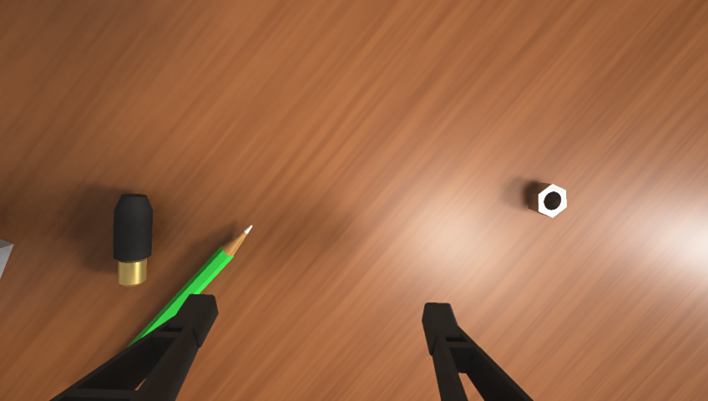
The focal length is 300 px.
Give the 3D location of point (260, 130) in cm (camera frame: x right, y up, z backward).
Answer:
(-4.6, 3.4, -15.0)

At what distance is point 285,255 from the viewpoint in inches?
6.32

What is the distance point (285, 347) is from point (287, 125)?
0.394 ft

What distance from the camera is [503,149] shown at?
0.17m

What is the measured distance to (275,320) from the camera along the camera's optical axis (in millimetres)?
165

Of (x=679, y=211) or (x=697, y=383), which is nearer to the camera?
(x=679, y=211)

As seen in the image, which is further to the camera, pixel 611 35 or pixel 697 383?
pixel 697 383

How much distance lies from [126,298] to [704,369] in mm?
361

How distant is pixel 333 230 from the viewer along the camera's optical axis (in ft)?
0.53

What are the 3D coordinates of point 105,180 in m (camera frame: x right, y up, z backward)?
(-0.118, 0.009, -0.145)

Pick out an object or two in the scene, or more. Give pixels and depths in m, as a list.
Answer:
- pencil [197,281]: 0.150 m
- nut [553,203]: 0.170 m
- plug [132,238]: 0.137 m

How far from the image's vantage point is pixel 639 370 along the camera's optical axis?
0.20m

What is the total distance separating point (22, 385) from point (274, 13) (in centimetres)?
22.5

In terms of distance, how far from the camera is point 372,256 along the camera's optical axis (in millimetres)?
166

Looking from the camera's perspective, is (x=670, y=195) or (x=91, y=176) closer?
(x=91, y=176)

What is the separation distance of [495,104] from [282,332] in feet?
0.55

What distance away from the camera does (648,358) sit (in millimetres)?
199

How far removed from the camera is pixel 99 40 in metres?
0.14
